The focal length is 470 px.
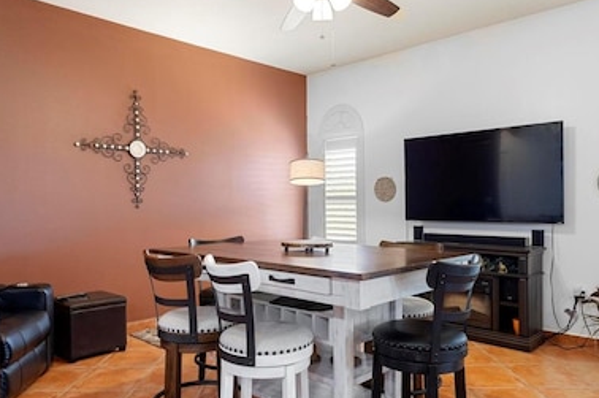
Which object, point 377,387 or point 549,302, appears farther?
point 549,302

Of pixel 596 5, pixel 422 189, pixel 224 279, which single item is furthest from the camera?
pixel 422 189

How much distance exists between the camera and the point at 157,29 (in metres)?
4.58

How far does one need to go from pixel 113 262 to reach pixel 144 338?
0.81 meters

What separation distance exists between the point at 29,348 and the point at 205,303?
46.5 inches

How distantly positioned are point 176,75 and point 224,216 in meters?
1.60

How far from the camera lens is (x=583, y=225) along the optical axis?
3.92m

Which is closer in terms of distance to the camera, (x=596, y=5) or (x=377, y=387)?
(x=377, y=387)

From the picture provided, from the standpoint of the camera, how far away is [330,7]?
2863 millimetres

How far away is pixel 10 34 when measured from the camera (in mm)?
3825

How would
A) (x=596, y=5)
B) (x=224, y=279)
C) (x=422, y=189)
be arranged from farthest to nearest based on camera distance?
(x=422, y=189)
(x=596, y=5)
(x=224, y=279)

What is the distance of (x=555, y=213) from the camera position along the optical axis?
400 cm

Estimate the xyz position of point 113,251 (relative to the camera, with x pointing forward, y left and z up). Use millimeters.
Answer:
(4426, 1779, -504)

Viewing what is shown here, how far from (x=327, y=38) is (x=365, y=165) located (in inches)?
60.2

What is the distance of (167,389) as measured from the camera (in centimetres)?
228

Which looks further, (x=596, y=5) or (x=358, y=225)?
(x=358, y=225)

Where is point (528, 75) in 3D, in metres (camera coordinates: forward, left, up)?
(4.28, -2.08, 1.12)

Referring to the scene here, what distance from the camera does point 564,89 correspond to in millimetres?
4053

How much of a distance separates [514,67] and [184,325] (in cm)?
379

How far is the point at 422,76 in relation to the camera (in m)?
5.05

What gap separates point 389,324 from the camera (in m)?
2.17

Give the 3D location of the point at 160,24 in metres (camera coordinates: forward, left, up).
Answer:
(4.45, 1.31, 1.65)

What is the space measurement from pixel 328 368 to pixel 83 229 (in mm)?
2864
